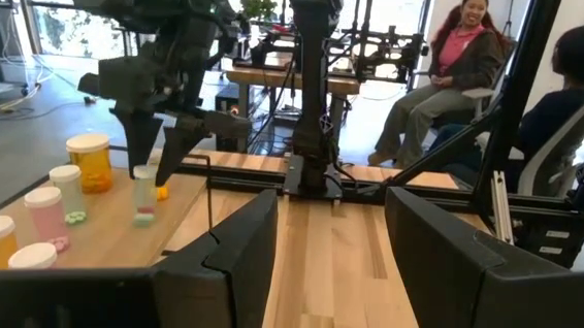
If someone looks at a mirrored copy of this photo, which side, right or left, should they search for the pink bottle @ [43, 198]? Right
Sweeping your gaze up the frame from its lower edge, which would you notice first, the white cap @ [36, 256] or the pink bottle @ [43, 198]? The white cap
